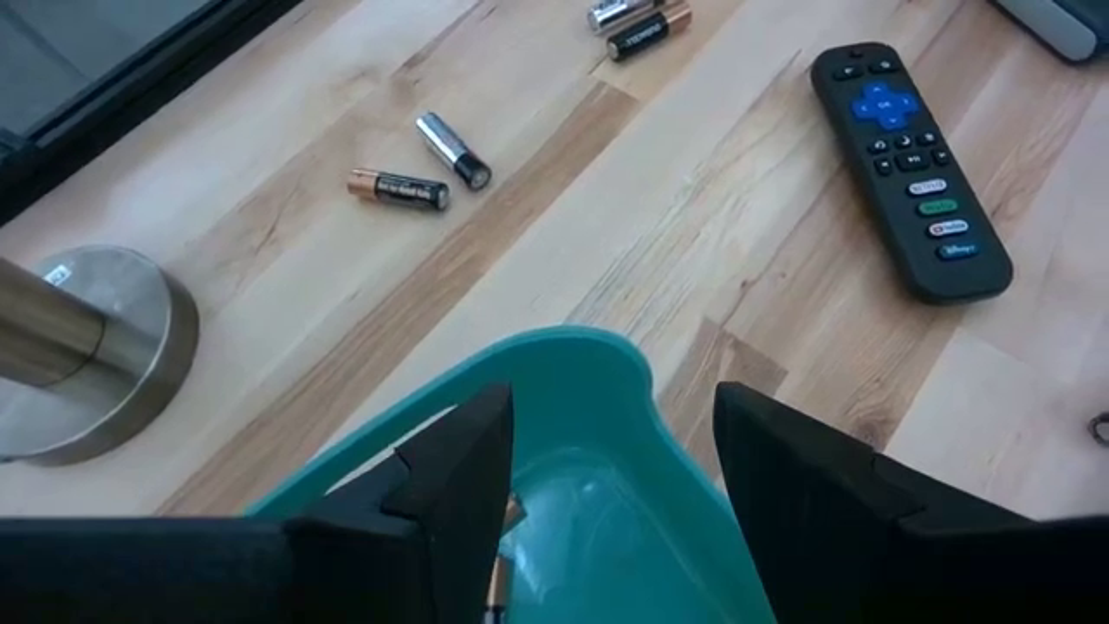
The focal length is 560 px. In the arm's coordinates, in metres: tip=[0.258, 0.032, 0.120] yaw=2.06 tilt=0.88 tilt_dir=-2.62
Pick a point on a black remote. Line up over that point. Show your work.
Black remote: pixel (953, 262)
Spot straight below the gripper: (600, 524)
Offset right in the image ≈ 0.144 m
Offset up in the image ≈ 0.092 m
Image right, in the arm's axes = (cos(yaw), sin(yaw)) = (cos(2.06), sin(2.06)) = (-0.470, 0.883)
Image up, in the arm's axes = (-sin(yaw), cos(yaw)) = (-0.883, -0.470)
Move = offset right * image right + offset up * image up = 0.144 * (-0.470, 0.883) + 0.092 * (-0.883, -0.470) = (-0.149, 0.084) m
Target = tip + move = (0.258, 0.032) + (-0.149, 0.084) = (0.109, 0.116) m
Distance to move = sqrt((-0.149)^2 + 0.084^2) = 0.171 m
Lined up before the move (within 0.02 m)? 0.171 >= 0.02, so no
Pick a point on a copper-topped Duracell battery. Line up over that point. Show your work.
Copper-topped Duracell battery: pixel (383, 188)
Spot straight below the gripper: (600, 524)
Offset right in the image ≈ -0.099 m
Offset up in the image ≈ 0.152 m
Image right, in the arm's axes = (cos(yaw), sin(yaw)) = (cos(2.06), sin(2.06)) = (-0.470, 0.883)
Image up, in the arm's axes = (-sin(yaw), cos(yaw)) = (-0.883, -0.470)
Move = offset right * image right + offset up * image up = -0.099 * (-0.470, 0.883) + 0.152 * (-0.883, -0.470) = (-0.088, -0.159) m
Target = tip + move = (0.258, 0.032) + (-0.088, -0.159) = (0.170, -0.127) m
Distance to move = sqrt((-0.088)^2 + (-0.159)^2) = 0.182 m
Lined up before the move (within 0.02 m)? 0.182 >= 0.02, so no
